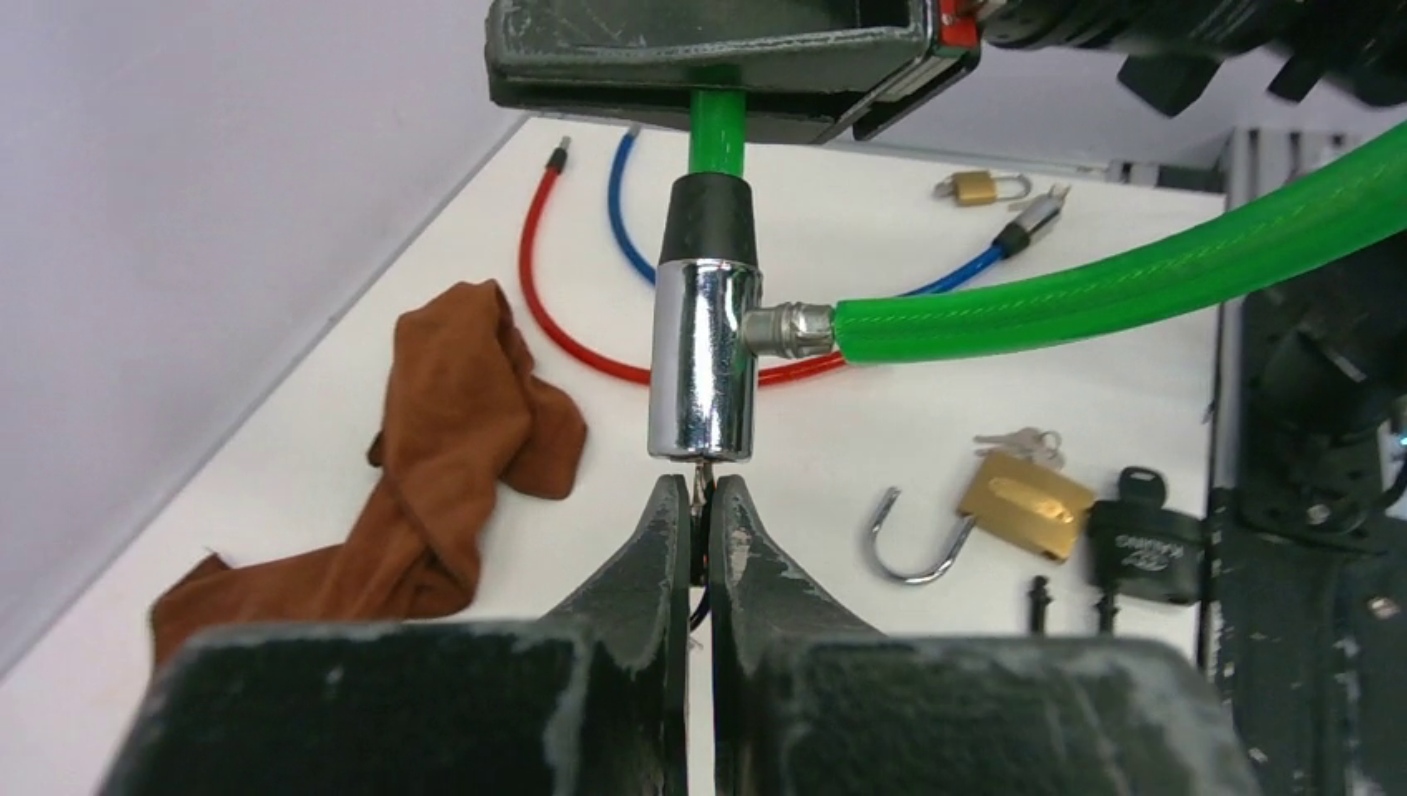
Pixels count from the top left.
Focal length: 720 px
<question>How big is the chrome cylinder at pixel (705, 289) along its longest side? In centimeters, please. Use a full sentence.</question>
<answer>The length of the chrome cylinder at pixel (705, 289) is about 3.8 centimeters.</answer>
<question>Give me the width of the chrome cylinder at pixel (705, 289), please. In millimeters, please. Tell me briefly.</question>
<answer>The chrome cylinder at pixel (705, 289) is roughly 20 millimeters across.</answer>
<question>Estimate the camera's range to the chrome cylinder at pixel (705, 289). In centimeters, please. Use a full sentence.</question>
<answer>Measured from the camera, the chrome cylinder at pixel (705, 289) is 13.7 centimeters away.</answer>
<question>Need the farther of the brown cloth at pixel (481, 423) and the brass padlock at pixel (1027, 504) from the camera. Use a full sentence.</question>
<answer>For the brown cloth at pixel (481, 423) versus the brass padlock at pixel (1027, 504), the deeper object is the brown cloth.</answer>
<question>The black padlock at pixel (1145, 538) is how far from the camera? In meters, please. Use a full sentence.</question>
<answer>Relative to the camera, the black padlock at pixel (1145, 538) sits at a depth of 0.395 meters.</answer>
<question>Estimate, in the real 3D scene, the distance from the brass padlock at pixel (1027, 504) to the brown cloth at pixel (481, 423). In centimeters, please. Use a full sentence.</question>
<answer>As the crow flies, the brass padlock at pixel (1027, 504) to the brown cloth at pixel (481, 423) is 37.6 centimeters.</answer>
